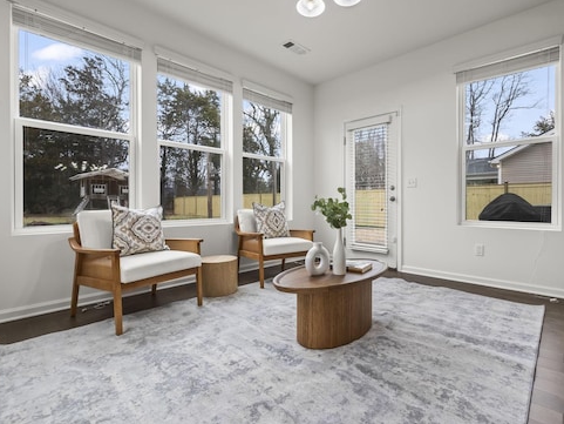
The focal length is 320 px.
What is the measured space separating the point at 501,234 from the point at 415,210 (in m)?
0.96

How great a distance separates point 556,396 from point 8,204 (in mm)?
3622

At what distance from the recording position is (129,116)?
322 cm

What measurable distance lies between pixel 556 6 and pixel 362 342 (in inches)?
138

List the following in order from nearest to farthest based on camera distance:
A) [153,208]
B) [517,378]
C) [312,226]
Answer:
[517,378] < [153,208] < [312,226]

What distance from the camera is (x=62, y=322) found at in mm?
2472

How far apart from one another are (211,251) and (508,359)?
9.67ft

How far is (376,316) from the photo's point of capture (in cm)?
239

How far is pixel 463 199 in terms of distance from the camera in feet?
11.4

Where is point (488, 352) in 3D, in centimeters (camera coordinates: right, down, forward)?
(121, 82, 177)

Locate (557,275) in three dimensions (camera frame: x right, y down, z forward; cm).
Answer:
(259, 59, 278)

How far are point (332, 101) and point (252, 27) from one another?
1.76 metres

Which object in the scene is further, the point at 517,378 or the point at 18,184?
the point at 18,184

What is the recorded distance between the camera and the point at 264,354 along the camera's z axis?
187 centimetres

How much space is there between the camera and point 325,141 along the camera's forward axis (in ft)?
16.1

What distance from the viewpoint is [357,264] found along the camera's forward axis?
2.33 m

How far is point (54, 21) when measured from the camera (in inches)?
107

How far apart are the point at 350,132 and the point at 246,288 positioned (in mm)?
2719

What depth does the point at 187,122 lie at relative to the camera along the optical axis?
3641mm

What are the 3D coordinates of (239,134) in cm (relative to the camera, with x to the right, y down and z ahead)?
(-52, -98, 403)

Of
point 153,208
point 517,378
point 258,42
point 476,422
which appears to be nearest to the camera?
point 476,422

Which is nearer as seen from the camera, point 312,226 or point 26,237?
point 26,237

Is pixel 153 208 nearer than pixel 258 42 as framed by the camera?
Yes
